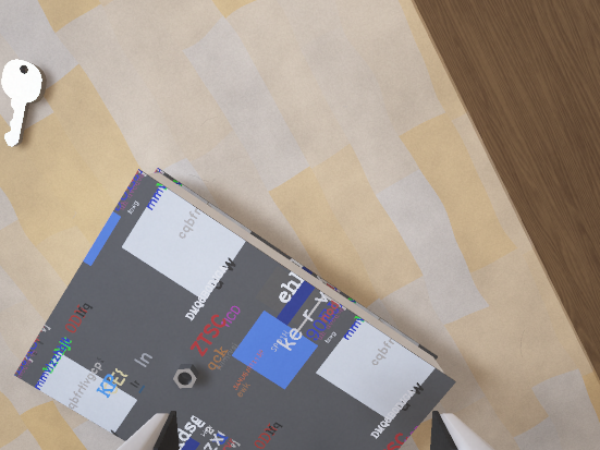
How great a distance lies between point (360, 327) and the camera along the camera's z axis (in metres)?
0.185

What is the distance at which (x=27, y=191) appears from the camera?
19.8 centimetres

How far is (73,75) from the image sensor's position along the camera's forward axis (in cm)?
18.9

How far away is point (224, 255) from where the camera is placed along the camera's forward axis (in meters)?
0.179

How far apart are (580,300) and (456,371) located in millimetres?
1027

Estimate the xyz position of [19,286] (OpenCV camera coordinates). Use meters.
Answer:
(-0.147, 0.032, 0.206)

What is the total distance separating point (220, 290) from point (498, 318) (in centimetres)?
14.4

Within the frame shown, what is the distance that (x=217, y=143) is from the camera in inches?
7.69

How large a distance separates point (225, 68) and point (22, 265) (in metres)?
0.145

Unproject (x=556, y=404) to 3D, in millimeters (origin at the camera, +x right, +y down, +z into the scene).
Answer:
(139, 97, 221)

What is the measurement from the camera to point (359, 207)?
20.2 cm

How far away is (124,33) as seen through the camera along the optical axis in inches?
7.34

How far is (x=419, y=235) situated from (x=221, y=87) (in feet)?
0.395

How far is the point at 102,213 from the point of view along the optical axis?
0.200m
